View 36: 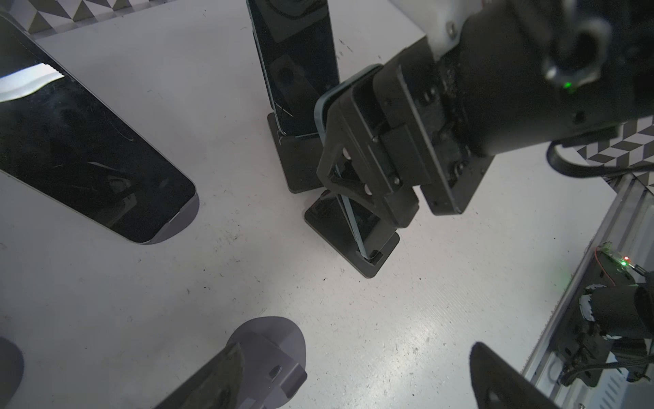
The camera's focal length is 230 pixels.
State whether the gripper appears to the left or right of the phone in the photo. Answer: right
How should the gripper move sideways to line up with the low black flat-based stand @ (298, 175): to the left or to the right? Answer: left
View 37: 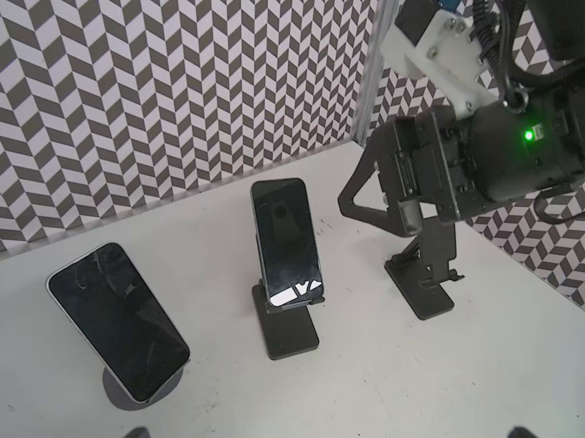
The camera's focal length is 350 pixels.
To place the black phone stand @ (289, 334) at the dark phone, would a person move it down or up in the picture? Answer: up
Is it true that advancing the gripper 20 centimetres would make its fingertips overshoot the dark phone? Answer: No.
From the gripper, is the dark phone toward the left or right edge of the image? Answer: left
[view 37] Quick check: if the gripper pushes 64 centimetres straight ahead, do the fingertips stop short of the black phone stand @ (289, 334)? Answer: No.
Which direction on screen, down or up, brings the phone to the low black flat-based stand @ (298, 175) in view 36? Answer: down
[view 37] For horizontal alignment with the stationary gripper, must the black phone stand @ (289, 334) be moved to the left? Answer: No.
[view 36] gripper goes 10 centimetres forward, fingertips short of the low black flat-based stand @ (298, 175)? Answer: Yes.
